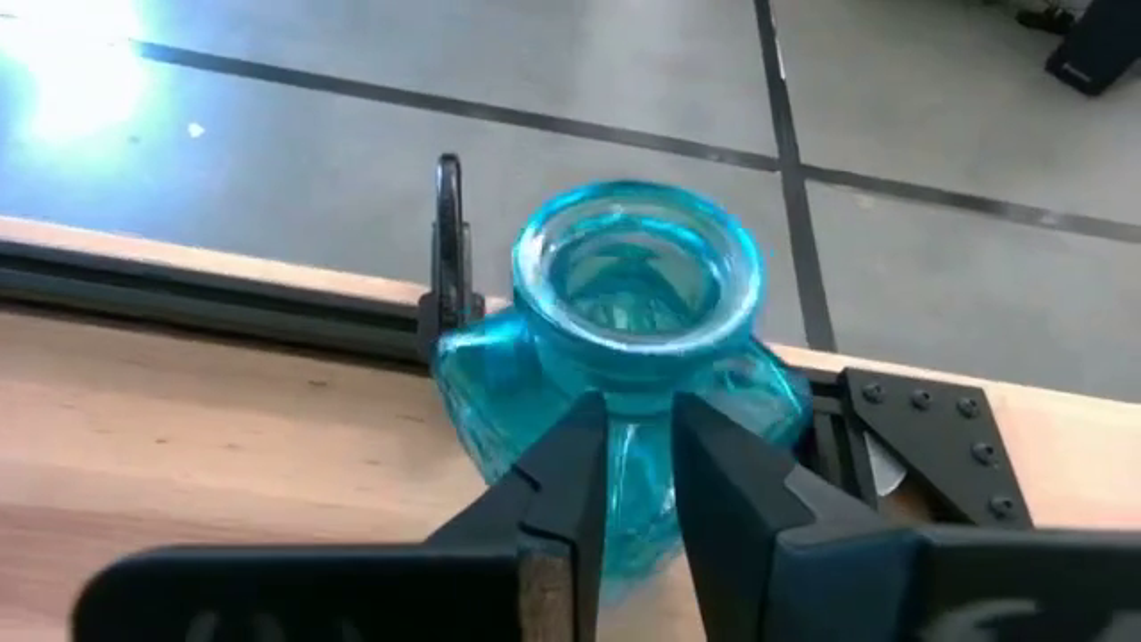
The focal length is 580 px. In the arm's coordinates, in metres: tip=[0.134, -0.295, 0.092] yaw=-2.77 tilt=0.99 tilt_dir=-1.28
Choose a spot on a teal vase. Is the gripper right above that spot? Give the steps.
Teal vase: pixel (614, 357)
Going straight down, the gripper lands at: (638, 420)
Error right in the image ~ -0.006 m
Error up in the image ~ 0.006 m
Image right, in the arm's axes = (cos(yaw), sin(yaw)) = (cos(-2.77), sin(-2.77)) = (-0.932, -0.363)
Image up, in the arm's axes = (-sin(yaw), cos(yaw)) = (0.363, -0.932)
Move = error right * image right + error up * image up = -0.006 * (-0.932, -0.363) + 0.006 * (0.363, -0.932) = (0.008, -0.003) m
Goal = tip + move = (0.134, -0.295) + (0.008, -0.003) = (0.142, -0.298) m
Length of the move = sqrt(0.008**2 + (-0.003)**2) = 0.009 m
Lined up (within 0.02 m)? 0.009 < 0.02, so yes
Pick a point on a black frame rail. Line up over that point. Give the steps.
Black frame rail: pixel (216, 305)
Going straight down, the gripper lands at: (638, 420)
Error right in the image ~ -0.140 m
Error up in the image ~ 0.084 m
Image right, in the arm's axes = (cos(yaw), sin(yaw)) = (cos(-2.77), sin(-2.77)) = (-0.932, -0.363)
Image up, in the arm's axes = (-sin(yaw), cos(yaw)) = (0.363, -0.932)
Move = error right * image right + error up * image up = -0.140 * (-0.932, -0.363) + 0.084 * (0.363, -0.932) = (0.161, -0.027) m
Goal = tip + move = (0.134, -0.295) + (0.161, -0.027) = (0.295, -0.322) m
Length of the move = sqrt(0.161**2 + (-0.027)**2) = 0.163 m
Already lined up (within 0.02 m)? 0.163 >= 0.02, so no
